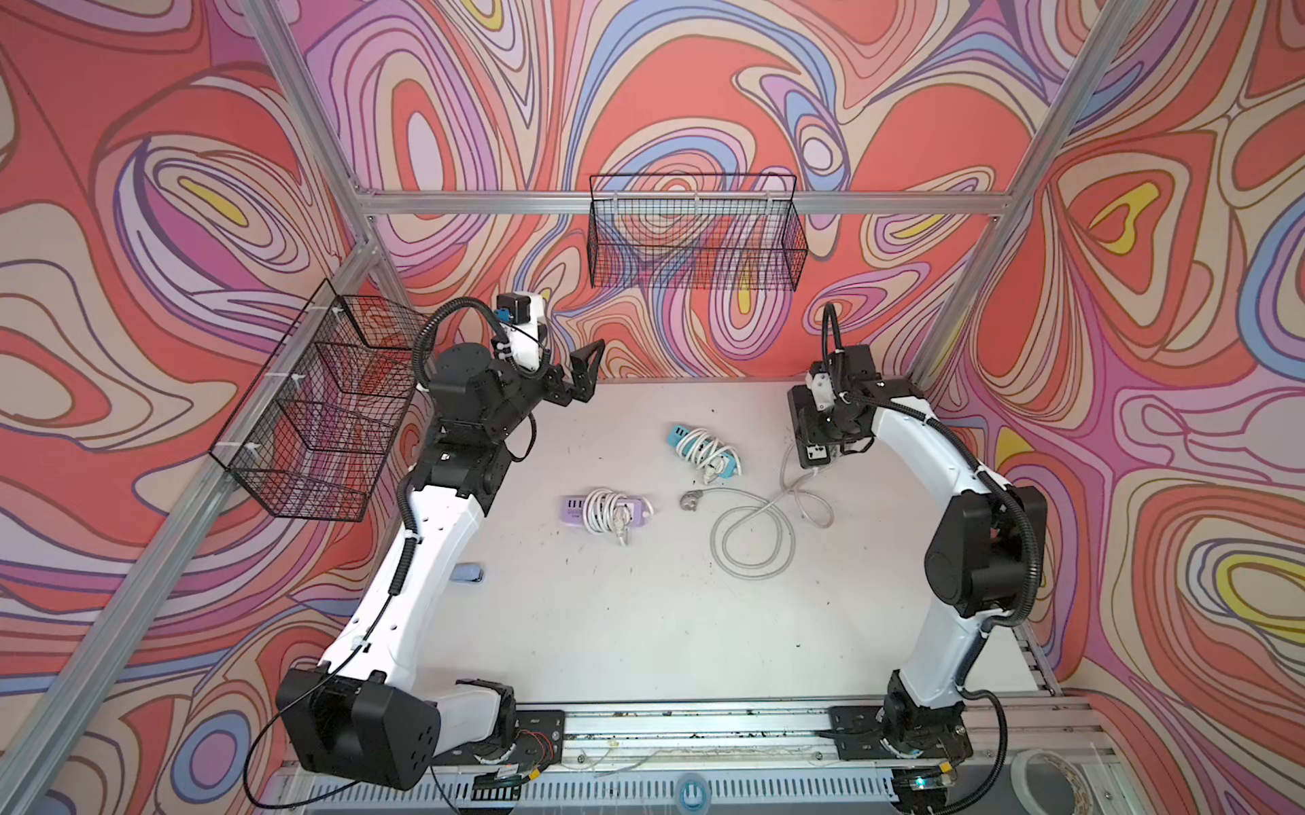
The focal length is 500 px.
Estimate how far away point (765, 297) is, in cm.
110.0
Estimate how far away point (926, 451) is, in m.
0.580
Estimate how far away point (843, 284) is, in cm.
107.6
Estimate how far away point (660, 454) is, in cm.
108.6
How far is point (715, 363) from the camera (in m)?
1.235
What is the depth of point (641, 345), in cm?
118.8
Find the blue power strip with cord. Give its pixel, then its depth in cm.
(716, 461), 99.7 cm
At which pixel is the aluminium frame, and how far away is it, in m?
(1002, 203), 0.910 m
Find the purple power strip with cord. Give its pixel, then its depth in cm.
(605, 511), 92.0 cm
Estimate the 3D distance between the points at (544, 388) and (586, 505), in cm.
36.3
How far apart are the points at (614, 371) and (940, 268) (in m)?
0.752
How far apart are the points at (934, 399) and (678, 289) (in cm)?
67.4
